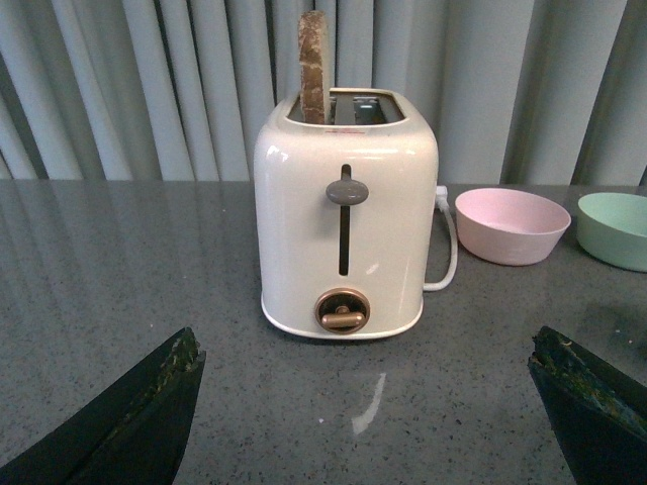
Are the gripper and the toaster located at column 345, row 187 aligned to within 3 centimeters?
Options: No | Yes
Yes
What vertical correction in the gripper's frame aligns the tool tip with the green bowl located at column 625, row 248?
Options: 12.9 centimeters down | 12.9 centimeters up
12.9 centimeters down
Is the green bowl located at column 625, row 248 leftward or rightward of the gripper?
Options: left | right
right
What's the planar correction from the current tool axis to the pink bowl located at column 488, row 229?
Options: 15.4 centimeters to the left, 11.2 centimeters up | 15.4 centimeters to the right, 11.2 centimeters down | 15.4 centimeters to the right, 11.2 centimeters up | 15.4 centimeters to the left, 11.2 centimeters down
15.4 centimeters to the right, 11.2 centimeters down
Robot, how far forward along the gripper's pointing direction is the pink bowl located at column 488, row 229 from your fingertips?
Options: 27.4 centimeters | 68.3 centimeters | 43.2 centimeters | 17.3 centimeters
27.4 centimeters
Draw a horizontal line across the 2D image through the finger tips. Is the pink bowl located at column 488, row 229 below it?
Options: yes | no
no
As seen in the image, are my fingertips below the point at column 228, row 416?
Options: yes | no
no
